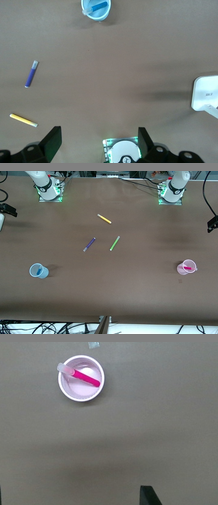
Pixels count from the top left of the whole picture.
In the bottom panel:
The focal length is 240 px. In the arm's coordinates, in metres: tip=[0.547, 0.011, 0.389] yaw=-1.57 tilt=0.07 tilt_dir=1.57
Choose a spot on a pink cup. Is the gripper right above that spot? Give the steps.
Pink cup: pixel (72, 395)
Where the gripper would land: (93, 414)
Gap right in the image ≈ -0.038 m
Gap up in the image ≈ 0.048 m
Image right, in the arm's axes = (cos(yaw), sin(yaw)) = (cos(-1.57), sin(-1.57)) = (0.001, -1.000)
Image up, in the arm's axes = (-sin(yaw), cos(yaw)) = (1.000, 0.001)
Move = gap right × image right + gap up × image up = -0.038 × (0.001, -1.000) + 0.048 × (1.000, 0.001) = (0.048, 0.038) m
Target = tip + move = (0.547, 0.011) + (0.048, 0.038) = (0.595, 0.049) m
Length of the move = √(0.048² + 0.038²) = 0.061 m
Lined up (within 0.02 m)? 0.061 ≥ 0.02, so no
